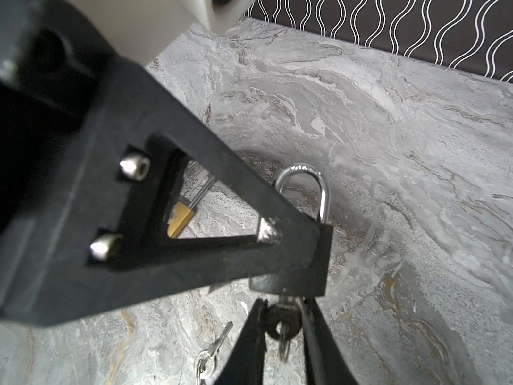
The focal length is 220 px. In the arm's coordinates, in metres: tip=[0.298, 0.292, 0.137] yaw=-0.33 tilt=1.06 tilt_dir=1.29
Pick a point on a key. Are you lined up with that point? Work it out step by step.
Key: pixel (283, 320)
Spot straight below the gripper: (282, 309)
Error right in the picture ~ 0.000 m
Error up in the picture ~ -0.004 m
Picture right, in the arm's axes = (cos(yaw), sin(yaw)) = (cos(-0.33), sin(-0.33)) = (0.946, -0.324)
Picture up, in the arm's axes = (-sin(yaw), cos(yaw)) = (0.324, 0.946)
Move = error right * picture right + error up * picture up = 0.000 * (0.946, -0.324) + (-0.004) * (0.324, 0.946) = (-0.001, -0.004) m
Target = tip + move = (0.298, 0.292) + (-0.001, -0.004) = (0.297, 0.288) m
Distance to move = sqrt((-0.001)**2 + (-0.004)**2) = 0.004 m
Lined up (within 0.02 m)? 0.004 < 0.02, so yes
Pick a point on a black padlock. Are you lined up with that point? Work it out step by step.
Black padlock: pixel (302, 282)
Spot straight below the gripper: (282, 309)
Error right in the picture ~ 0.009 m
Error up in the picture ~ 0.007 m
Picture right, in the arm's axes = (cos(yaw), sin(yaw)) = (cos(-0.33), sin(-0.33)) = (0.946, -0.324)
Picture up, in the arm's axes = (-sin(yaw), cos(yaw)) = (0.324, 0.946)
Move = error right * picture right + error up * picture up = 0.009 * (0.946, -0.324) + 0.007 * (0.324, 0.946) = (0.011, 0.004) m
Target = tip + move = (0.298, 0.292) + (0.011, 0.004) = (0.309, 0.296) m
Distance to move = sqrt(0.011**2 + 0.004**2) = 0.012 m
Lined up (within 0.02 m)? 0.012 < 0.02, so yes
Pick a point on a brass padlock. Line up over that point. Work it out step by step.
Brass padlock: pixel (179, 220)
Spot straight below the gripper: (282, 309)
Error right in the picture ~ -0.130 m
Error up in the picture ~ 0.100 m
Picture right, in the arm's axes = (cos(yaw), sin(yaw)) = (cos(-0.33), sin(-0.33)) = (0.946, -0.324)
Picture up, in the arm's axes = (-sin(yaw), cos(yaw)) = (0.324, 0.946)
Move = error right * picture right + error up * picture up = -0.130 * (0.946, -0.324) + 0.100 * (0.324, 0.946) = (-0.091, 0.137) m
Target = tip + move = (0.298, 0.292) + (-0.091, 0.137) = (0.207, 0.429) m
Distance to move = sqrt((-0.091)**2 + 0.137**2) = 0.164 m
Lined up before the move (within 0.02 m)? 0.164 >= 0.02, so no
